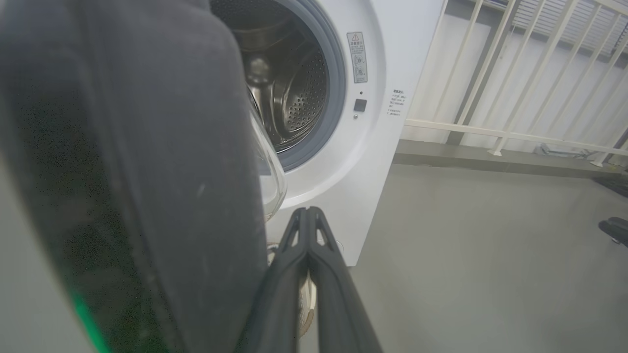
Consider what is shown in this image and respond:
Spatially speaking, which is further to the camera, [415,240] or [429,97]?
[429,97]

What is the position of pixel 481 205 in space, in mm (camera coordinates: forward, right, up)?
(1090, 768, -160)

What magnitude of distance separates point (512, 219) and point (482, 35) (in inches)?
36.91

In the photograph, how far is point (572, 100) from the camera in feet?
4.34

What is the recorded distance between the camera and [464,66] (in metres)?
1.30

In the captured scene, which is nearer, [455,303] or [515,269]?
[455,303]

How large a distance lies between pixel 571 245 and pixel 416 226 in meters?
0.64

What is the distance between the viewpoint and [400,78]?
42.9 centimetres

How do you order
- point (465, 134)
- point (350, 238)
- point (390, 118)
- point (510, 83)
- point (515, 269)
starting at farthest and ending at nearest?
point (465, 134)
point (510, 83)
point (515, 269)
point (350, 238)
point (390, 118)

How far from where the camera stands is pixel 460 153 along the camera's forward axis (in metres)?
1.50

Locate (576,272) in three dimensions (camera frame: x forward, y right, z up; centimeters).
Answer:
(78.3, 90.6, -34.9)

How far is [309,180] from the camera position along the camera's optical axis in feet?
1.71

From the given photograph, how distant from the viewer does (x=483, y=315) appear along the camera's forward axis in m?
0.60

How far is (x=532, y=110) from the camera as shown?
133.4 centimetres

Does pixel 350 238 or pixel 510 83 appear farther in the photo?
pixel 510 83

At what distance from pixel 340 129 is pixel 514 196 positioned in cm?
122.8

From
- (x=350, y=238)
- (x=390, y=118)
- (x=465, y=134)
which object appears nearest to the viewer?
(x=390, y=118)

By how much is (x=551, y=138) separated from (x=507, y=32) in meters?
0.76

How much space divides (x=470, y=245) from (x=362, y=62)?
769 millimetres

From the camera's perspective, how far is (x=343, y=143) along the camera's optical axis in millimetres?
493

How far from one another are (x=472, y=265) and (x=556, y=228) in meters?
0.60

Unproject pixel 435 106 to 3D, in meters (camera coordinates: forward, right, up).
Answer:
(1.390, 0.710, 0.369)

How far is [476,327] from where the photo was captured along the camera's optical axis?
575 mm
